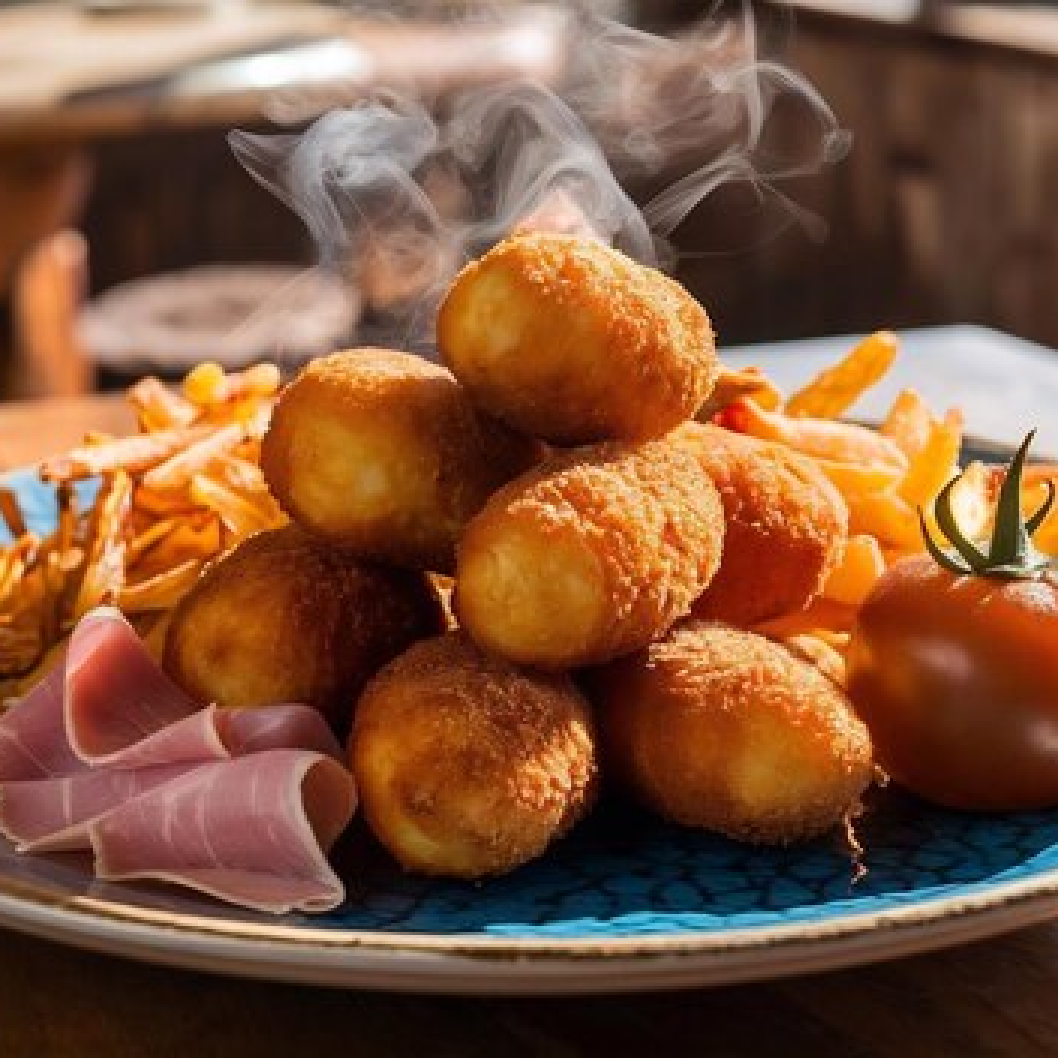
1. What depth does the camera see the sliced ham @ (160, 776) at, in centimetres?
approx. 57.9 centimetres
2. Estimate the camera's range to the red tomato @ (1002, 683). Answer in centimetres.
approx. 58.7 centimetres
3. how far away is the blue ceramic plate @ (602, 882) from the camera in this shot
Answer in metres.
approx. 0.569 metres
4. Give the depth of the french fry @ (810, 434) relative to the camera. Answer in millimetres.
approx. 687 millimetres
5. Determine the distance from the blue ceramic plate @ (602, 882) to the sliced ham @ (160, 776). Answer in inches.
approx. 3.0 inches
